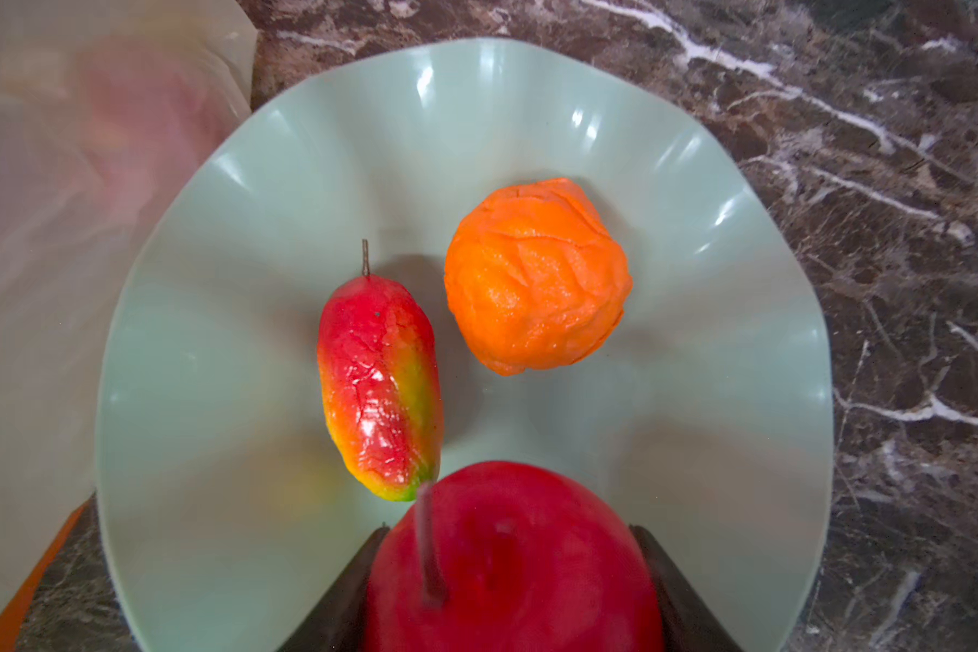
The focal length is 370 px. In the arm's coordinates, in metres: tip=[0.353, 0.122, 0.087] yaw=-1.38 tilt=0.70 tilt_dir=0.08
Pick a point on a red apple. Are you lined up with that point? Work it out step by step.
Red apple: pixel (514, 542)
Spot straight below the gripper: (507, 542)
Offset right in the image: about -0.002 m
Offset up in the image: about 0.007 m
Image right, in the arm's axes = (cos(yaw), sin(yaw)) = (cos(-1.38), sin(-1.38)) = (0.190, -0.982)
Image up, in the arm's axes = (-sin(yaw), cos(yaw)) = (0.982, 0.190)
Move = offset right * image right + offset up * image up = -0.002 * (0.190, -0.982) + 0.007 * (0.982, 0.190) = (0.006, 0.003) m
Goal = tip + move = (0.353, 0.122) + (0.006, 0.003) = (0.359, 0.125) m
Distance to move = sqrt(0.006^2 + 0.003^2) = 0.007 m
Lined up (within 0.02 m)? 0.007 < 0.02, so yes
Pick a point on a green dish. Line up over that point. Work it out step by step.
Green dish: pixel (214, 339)
Spot straight below the gripper: (507, 542)
Offset right in the image: about -0.095 m
Offset up in the image: about 0.053 m
Image right, in the arm's axes = (cos(yaw), sin(yaw)) = (cos(-1.38), sin(-1.38)) = (0.190, -0.982)
Image up, in the arm's axes = (-sin(yaw), cos(yaw)) = (0.982, 0.190)
Move = offset right * image right + offset up * image up = -0.095 * (0.190, -0.982) + 0.053 * (0.982, 0.190) = (0.034, 0.103) m
Goal = tip + move = (0.353, 0.122) + (0.034, 0.103) = (0.387, 0.225) m
Distance to move = sqrt(0.034^2 + 0.103^2) = 0.108 m
Lined up before moving (within 0.02 m)? 0.108 >= 0.02, so no
